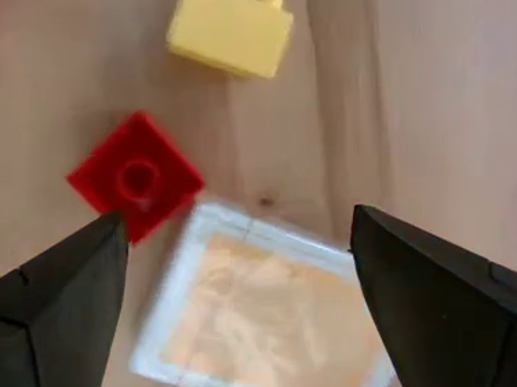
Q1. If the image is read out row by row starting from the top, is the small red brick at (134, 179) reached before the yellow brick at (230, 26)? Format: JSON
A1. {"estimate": "no"}

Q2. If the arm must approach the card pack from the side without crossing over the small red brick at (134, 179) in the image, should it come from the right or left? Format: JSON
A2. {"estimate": "right"}

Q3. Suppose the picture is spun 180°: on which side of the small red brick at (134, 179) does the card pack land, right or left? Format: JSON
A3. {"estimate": "left"}

